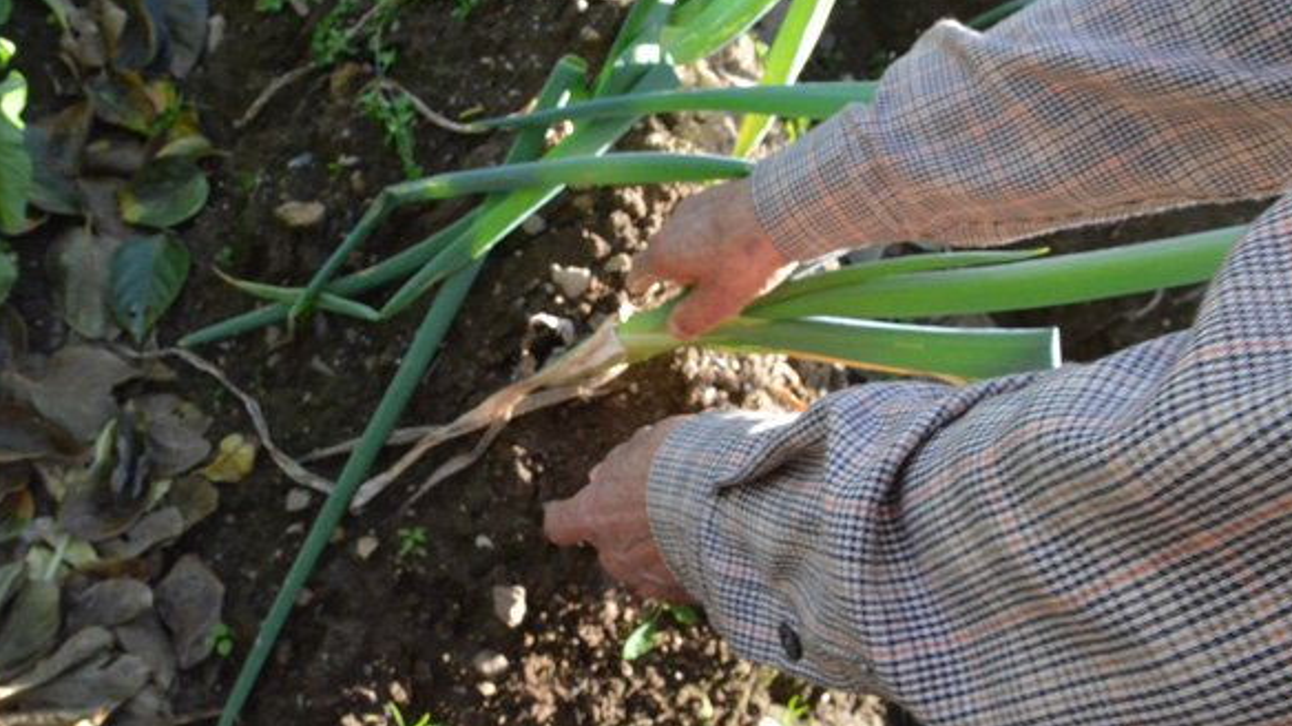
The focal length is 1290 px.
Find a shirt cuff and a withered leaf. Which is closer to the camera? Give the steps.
Shirt cuff: pixel (697, 485), depth ≈ 75.8 cm
Withered leaf: pixel (89, 687), depth ≈ 95.3 cm
Depths: 75.8 < 95.3
Closer: shirt cuff
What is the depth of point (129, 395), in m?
1.093
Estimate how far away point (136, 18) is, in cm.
122.6
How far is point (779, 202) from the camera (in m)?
0.869
